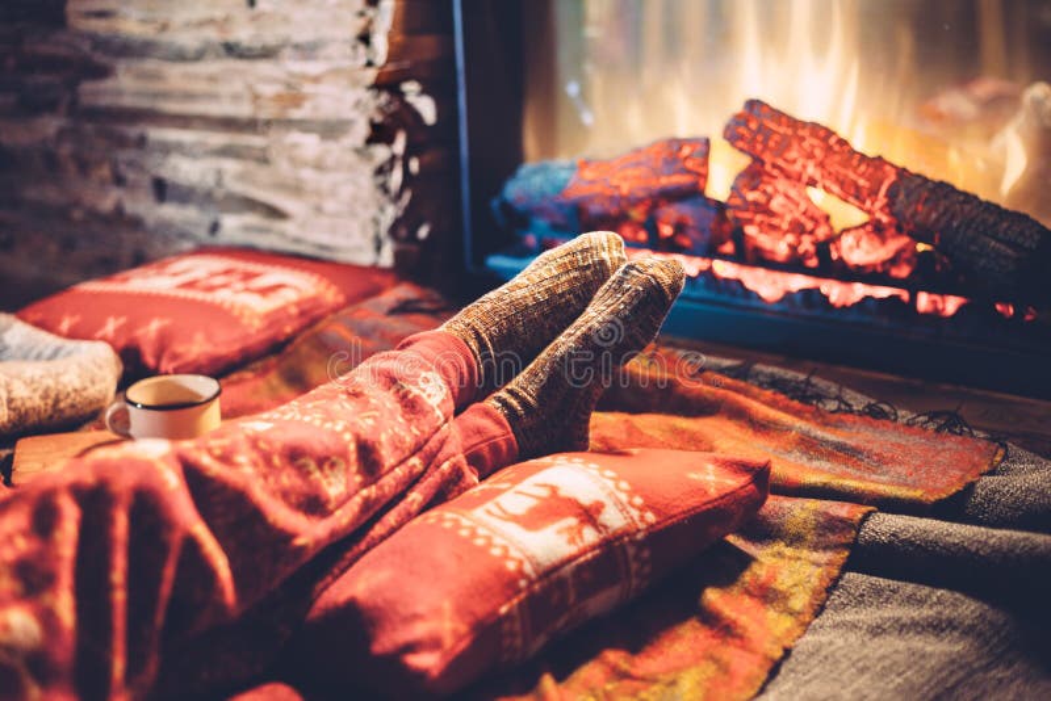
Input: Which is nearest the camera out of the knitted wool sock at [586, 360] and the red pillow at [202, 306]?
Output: knitted wool sock
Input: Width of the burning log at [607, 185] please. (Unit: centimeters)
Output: 8
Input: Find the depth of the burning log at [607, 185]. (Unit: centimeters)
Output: 160
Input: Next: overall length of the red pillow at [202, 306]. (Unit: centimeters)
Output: 43
